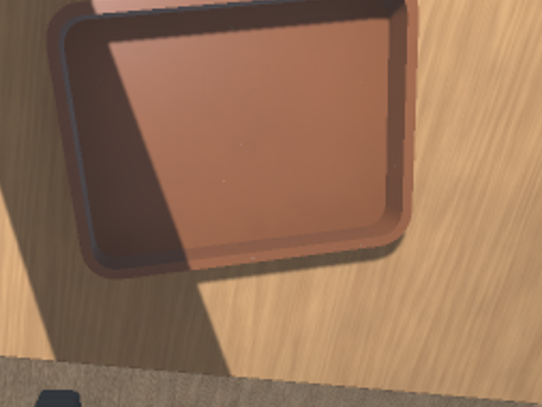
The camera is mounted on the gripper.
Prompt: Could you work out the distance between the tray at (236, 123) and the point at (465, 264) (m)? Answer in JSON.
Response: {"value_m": 0.235}

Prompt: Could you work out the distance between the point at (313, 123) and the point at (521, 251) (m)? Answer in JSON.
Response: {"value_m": 0.222}

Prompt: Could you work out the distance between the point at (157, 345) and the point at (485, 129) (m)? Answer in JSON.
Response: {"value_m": 0.314}

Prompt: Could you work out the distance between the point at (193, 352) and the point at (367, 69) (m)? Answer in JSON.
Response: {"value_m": 0.261}

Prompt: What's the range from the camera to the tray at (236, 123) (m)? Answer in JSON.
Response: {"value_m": 0.379}

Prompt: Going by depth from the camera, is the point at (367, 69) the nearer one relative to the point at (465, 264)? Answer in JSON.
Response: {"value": true}

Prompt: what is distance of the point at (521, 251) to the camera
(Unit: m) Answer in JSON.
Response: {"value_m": 0.472}

